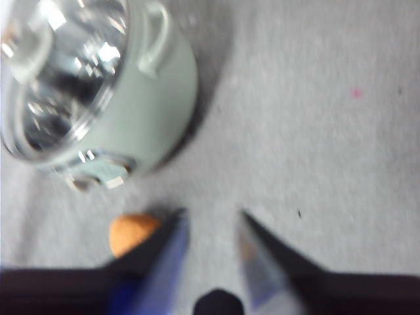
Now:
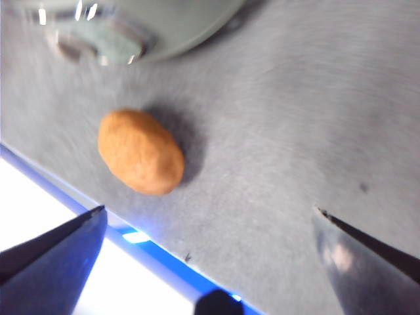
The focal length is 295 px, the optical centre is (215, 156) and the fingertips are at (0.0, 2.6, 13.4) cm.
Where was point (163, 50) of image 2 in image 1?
[143, 166]
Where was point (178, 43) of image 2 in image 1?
[150, 158]
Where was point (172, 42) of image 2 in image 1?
[145, 159]
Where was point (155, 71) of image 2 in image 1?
[145, 182]
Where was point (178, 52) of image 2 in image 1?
[153, 164]
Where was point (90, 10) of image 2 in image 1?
[88, 155]
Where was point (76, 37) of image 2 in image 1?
[84, 174]
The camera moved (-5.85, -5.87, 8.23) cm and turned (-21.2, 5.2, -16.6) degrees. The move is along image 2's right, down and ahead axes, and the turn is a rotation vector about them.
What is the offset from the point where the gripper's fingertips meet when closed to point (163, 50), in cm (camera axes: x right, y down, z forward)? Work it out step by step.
Match in image 1: (143, 166)
Lens distortion: small
Without the rotation = (143, 166) rotated by (21.2, -5.2, 16.6) degrees = (125, 25)
Disparity in x = 125 - 163 = -38 px
Pixels from centre = 125 - 215 = -90 px
Depth = (focal length * move right - pixels from centre * move ahead) / disparity = (295 * (-5.85) - (-90) * 8.23) / (-38) = (-1725.75 - (-740.7)) / (-38) = -985.05 / (-38) = 25.9 cm
Right of the camera = (x - centre x) * depth / focal length = (163 - 215) * 25.9 / 295 = -4.6 cm
Down from the camera = (y - centre y) * depth / focal length = (50 - 156) * 25.9 / 295 = -9.3 cm
From the fingertips = (right, down, depth) - fingertips = (-4.6, -9.3, 25.9) - (0.0, 2.6, 13.4) = (-4.6, -11.9, 12.5) cm
Between the fingers? no
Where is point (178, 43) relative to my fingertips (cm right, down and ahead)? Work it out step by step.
Match in image 1: (150, 158)
Lens distortion: small
Without the rotation = (150, 158) rotated by (21.2, -5.2, 16.6) degrees = (134, 18)
Disparity in x = 134 - 178 = -44 px
Pixels from centre = 134 - 215 = -81 px
Depth = (focal length * move right - pixels from centre * move ahead) / disparity = (295 * (-5.85) - (-81) * 8.23) / (-44) = (-1725.75 - (-666.63)) / (-44) = -1059.12 / (-44) = 24.1 cm
Right of the camera = (x - centre x) * depth / focal length = (178 - 215) * 24.1 / 295 = -3.0 cm
Down from the camera = (y - centre y) * depth / focal length = (43 - 156) * 24.1 / 295 = -9.2 cm
From the fingertips = (right, down, depth) - fingertips = (-3.0, -9.2, 24.1) - (0.0, 2.6, 13.4) = (-3.0, -11.8, 10.7) cm
Between the fingers? no
